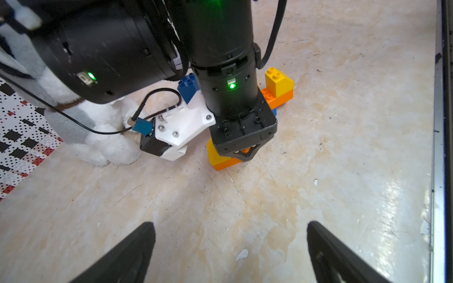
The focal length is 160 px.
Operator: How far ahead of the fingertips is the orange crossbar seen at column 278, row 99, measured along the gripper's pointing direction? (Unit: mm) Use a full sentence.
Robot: For the fingertips to be even with the orange crossbar seen at column 278, row 99, the arm must advance 193 mm.
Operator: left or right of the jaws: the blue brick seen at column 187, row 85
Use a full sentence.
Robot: To grasp the blue brick seen at column 187, row 85, the jaws have to slide left.
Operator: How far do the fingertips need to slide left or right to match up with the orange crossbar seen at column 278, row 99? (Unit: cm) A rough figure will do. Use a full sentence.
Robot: Lining my fingers up with the orange crossbar seen at column 278, row 99 takes a sideways move of 8 cm right.
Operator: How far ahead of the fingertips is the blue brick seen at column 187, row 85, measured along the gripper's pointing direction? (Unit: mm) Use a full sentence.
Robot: Along where the gripper points, the separation between its tips and the blue brick seen at column 187, row 85 is 221 mm.
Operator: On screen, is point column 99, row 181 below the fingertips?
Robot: No.
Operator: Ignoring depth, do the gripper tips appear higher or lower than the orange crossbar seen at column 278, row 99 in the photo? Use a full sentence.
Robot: The gripper tips are lower in the photo.
